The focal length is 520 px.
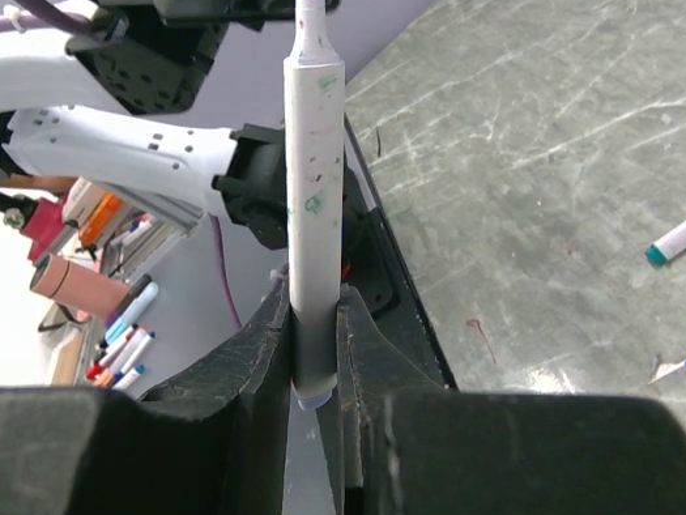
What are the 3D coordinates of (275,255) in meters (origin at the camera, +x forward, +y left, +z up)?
(0.594, 0.079, 0.003)

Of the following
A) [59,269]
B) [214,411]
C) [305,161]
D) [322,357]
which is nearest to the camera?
[214,411]

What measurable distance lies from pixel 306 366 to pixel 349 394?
5.5 centimetres

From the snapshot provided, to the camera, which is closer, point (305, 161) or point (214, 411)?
point (214, 411)

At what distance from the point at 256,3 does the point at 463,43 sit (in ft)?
1.454

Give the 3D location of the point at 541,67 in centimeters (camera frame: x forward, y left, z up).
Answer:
(44.7, -17.5, 16.8)

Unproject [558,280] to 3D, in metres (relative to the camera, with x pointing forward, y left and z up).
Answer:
(0.350, -0.146, -0.015)

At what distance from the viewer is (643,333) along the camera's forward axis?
0.300 metres

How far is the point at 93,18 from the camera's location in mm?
279

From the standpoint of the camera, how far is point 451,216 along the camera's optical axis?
0.443 meters

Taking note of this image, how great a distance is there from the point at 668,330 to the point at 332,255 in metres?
0.257

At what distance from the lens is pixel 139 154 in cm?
41.2

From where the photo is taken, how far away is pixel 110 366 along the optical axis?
0.732 meters

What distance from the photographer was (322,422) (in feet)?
1.411

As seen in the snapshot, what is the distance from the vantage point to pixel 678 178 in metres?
0.325

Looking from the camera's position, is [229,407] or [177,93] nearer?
[229,407]

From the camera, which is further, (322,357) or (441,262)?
(441,262)

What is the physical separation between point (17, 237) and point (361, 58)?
2.525 metres

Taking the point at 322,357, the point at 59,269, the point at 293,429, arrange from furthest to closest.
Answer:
1. the point at 59,269
2. the point at 293,429
3. the point at 322,357

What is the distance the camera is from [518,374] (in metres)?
0.341

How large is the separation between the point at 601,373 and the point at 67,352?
2.253m

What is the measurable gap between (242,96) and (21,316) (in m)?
2.277

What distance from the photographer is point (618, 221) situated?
339 millimetres
